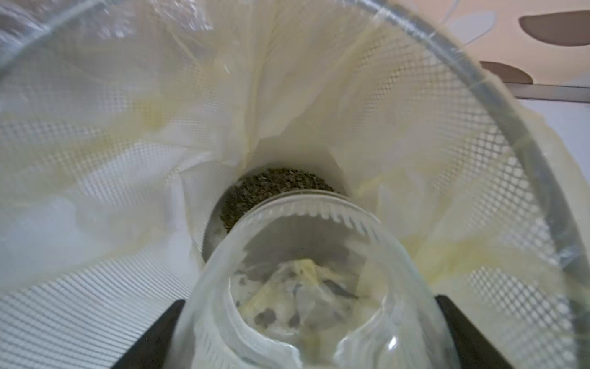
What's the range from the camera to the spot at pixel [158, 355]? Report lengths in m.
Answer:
0.08
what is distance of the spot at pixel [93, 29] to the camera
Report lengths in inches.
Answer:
5
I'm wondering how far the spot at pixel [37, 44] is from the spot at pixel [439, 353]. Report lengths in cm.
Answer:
20
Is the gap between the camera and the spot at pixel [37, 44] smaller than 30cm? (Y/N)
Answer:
Y
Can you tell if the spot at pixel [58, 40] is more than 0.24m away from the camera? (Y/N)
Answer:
N
